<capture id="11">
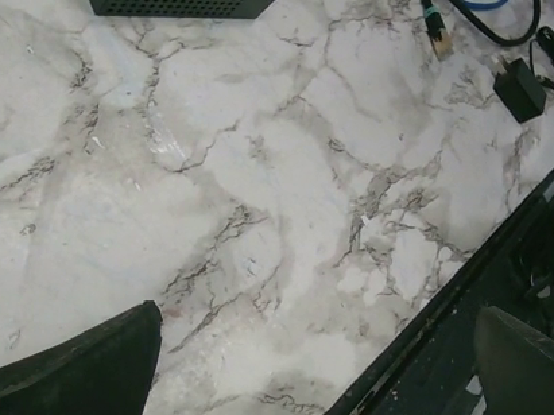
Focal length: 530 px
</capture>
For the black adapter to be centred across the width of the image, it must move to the left.
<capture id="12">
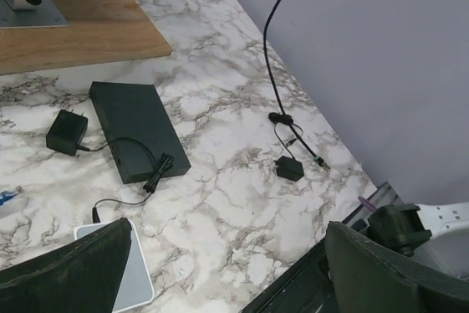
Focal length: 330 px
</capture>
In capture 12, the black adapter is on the left.
